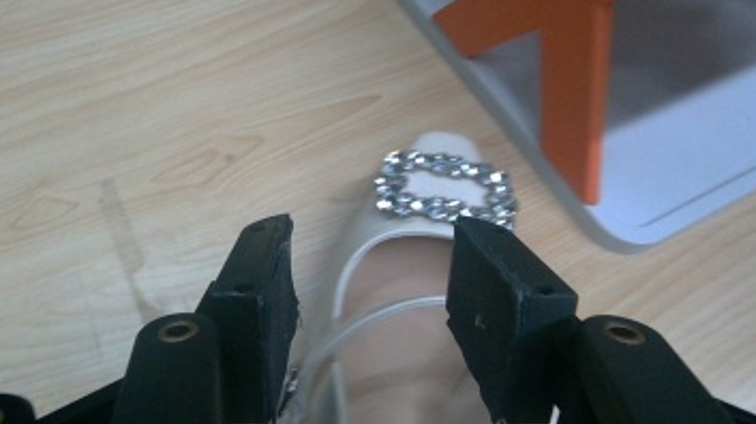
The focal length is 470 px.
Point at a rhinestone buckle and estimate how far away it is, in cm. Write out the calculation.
Pixel: (403, 204)
Endpoints: (375, 181), (512, 194)
Apparent span = √((512 − 375)² + (194 − 181)²) = 138 px
Real span ≈ 5.7 cm
Distance from the camera = focal length × real span / apparent span = 470 × 5.7 / 138 = 19.4 cm
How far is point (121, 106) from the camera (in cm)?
25.8
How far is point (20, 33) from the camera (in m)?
0.280
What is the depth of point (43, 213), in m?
0.227
